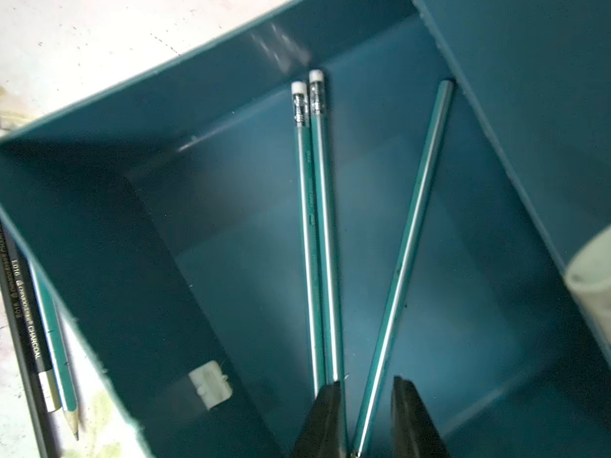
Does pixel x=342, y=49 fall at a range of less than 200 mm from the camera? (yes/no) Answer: Yes.
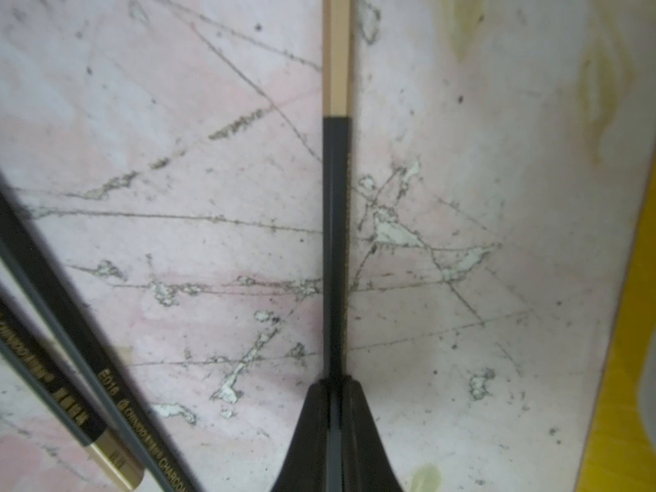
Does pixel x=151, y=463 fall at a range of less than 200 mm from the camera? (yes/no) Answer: Yes.
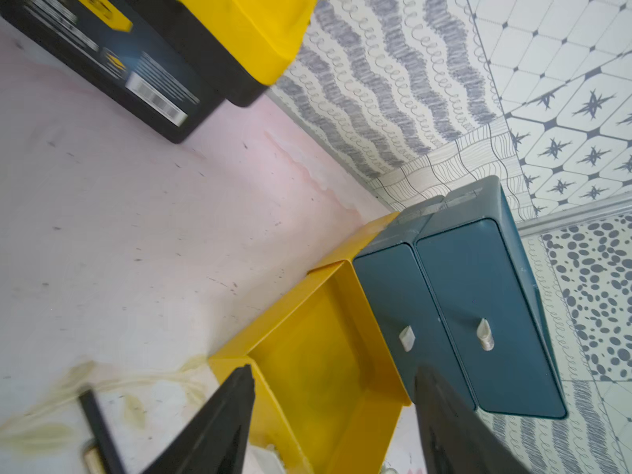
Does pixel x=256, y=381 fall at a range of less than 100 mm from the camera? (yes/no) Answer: No.
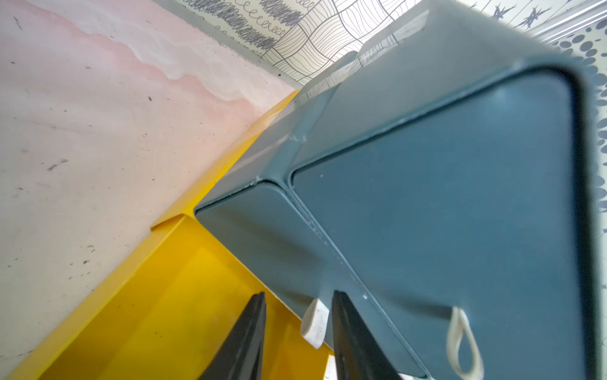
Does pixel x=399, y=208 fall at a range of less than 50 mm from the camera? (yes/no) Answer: No.
